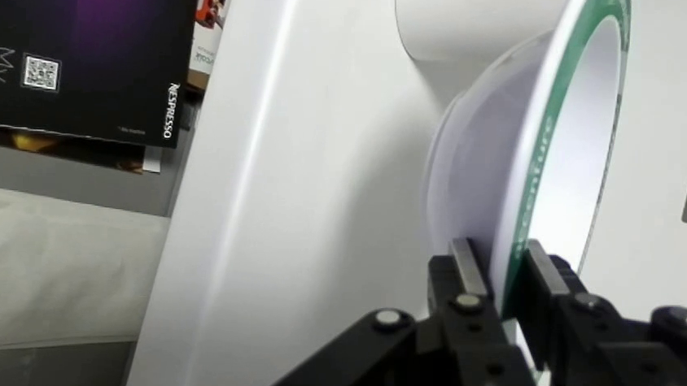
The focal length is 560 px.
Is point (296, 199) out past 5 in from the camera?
Yes.
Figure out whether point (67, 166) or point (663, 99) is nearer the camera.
Point (67, 166).
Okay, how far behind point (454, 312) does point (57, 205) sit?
Approximately 9.7 in.
